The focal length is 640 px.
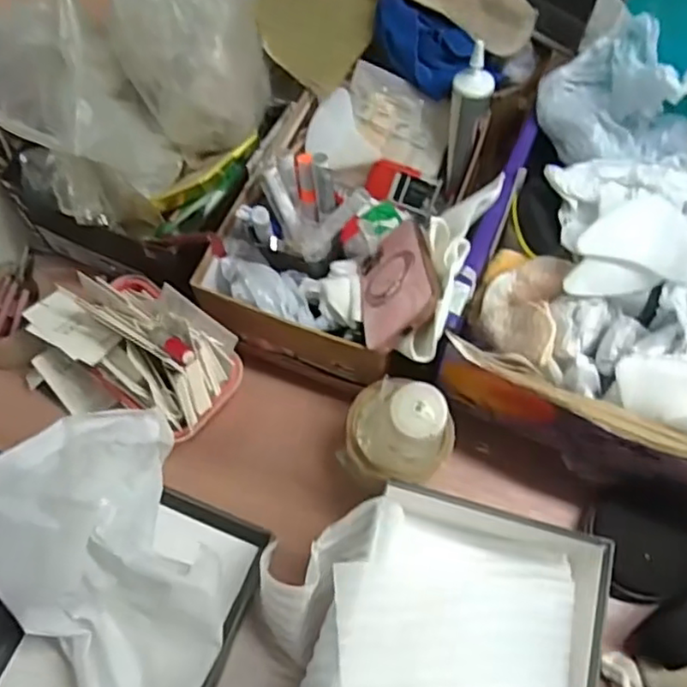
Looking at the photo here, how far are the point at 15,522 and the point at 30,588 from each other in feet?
0.175

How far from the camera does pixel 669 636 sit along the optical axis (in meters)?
0.511

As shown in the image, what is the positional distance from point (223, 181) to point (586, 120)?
32.6 centimetres

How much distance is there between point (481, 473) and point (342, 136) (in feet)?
1.223

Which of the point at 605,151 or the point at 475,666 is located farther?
the point at 605,151

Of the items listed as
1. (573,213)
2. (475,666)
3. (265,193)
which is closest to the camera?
(475,666)

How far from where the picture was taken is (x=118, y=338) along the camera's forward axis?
1.930 feet

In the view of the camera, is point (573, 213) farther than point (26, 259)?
No

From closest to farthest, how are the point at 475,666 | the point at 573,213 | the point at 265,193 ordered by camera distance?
the point at 475,666 < the point at 573,213 < the point at 265,193

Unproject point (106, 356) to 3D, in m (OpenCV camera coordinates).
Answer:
(-0.215, 0.012, 0.583)

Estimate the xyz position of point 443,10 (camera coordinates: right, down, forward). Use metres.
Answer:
(0.099, -0.331, 0.637)

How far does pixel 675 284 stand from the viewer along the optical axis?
1.560 ft

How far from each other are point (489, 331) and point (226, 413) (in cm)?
27.9

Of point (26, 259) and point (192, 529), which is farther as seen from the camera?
point (26, 259)

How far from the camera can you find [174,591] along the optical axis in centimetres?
47.1

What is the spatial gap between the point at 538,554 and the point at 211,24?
512mm

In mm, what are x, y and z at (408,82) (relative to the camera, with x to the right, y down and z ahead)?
(65, -262, 643)

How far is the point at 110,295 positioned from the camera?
589 millimetres

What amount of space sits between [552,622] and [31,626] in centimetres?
39.2

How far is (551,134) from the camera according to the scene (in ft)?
1.868

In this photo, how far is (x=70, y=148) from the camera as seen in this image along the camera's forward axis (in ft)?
1.614

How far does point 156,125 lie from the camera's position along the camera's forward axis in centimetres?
62.8

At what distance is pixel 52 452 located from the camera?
48.4cm
